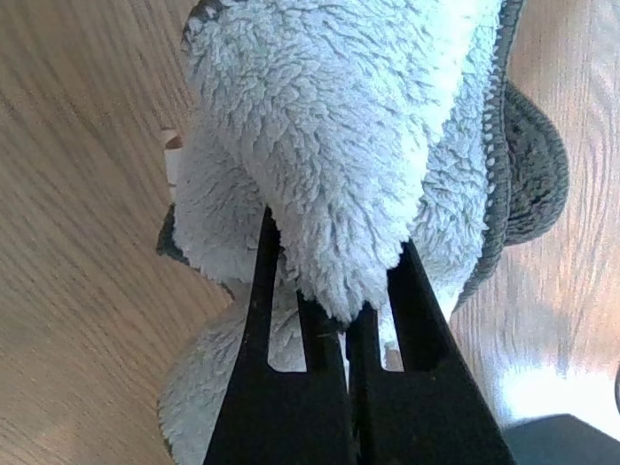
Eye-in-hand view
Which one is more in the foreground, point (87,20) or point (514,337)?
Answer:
That would be point (87,20).
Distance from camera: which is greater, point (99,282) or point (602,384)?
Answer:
My answer is point (602,384).
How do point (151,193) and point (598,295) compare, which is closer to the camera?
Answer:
Point (151,193) sits closer.
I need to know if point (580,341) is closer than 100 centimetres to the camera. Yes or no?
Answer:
yes
